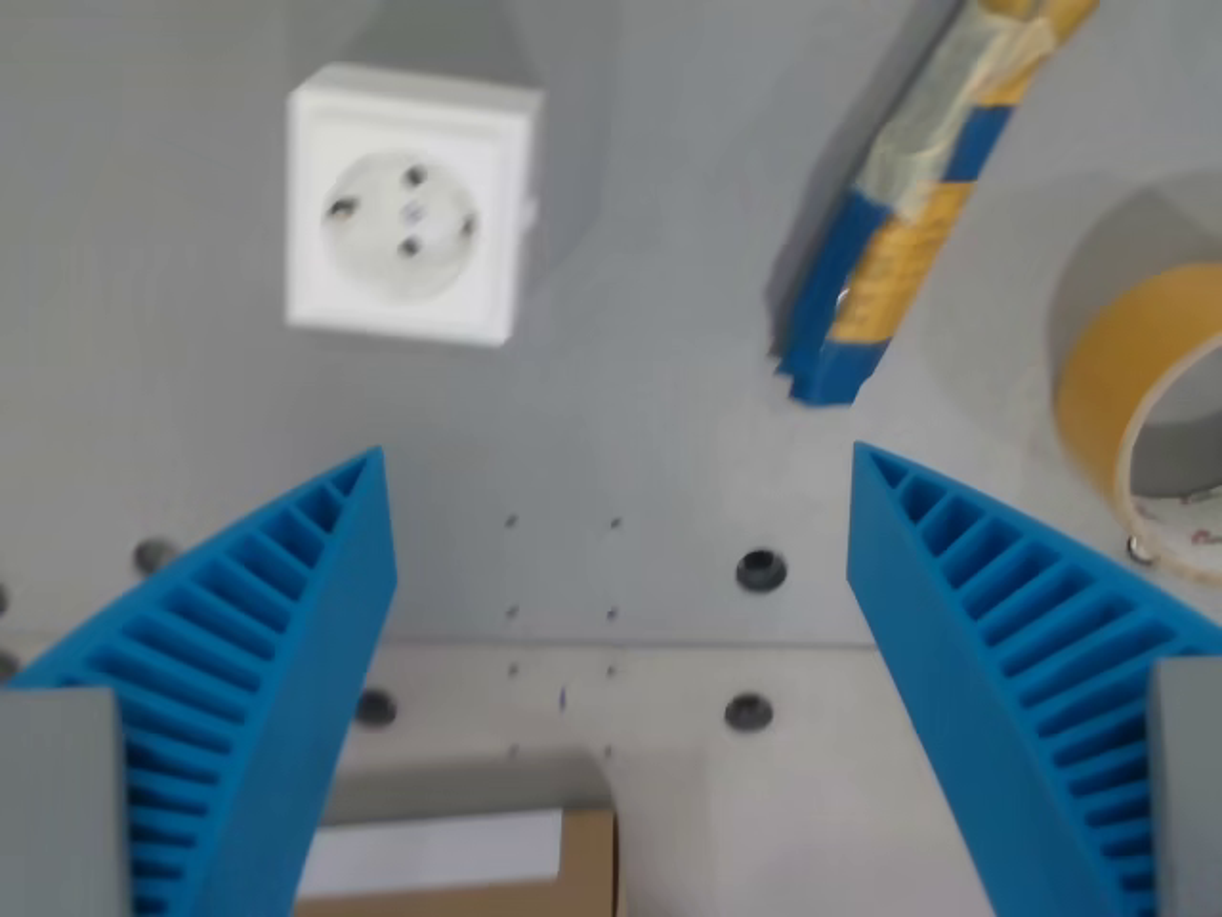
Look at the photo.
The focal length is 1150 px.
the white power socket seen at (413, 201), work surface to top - 5 centimetres.
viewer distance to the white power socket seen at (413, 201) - 32 centimetres.
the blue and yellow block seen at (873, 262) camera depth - 33 centimetres.
